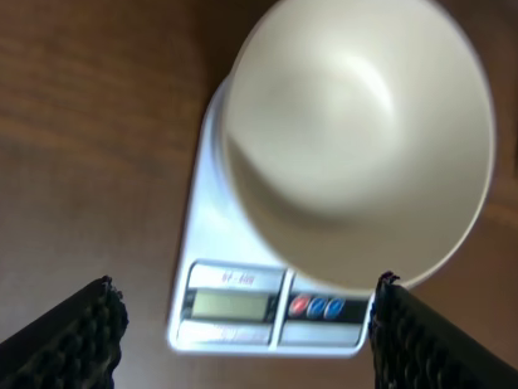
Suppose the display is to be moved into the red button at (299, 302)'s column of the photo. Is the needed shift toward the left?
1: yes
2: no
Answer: 2: no
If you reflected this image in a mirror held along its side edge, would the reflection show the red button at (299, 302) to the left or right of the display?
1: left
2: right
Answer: 1: left
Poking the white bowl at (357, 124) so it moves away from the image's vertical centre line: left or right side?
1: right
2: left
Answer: 2: left
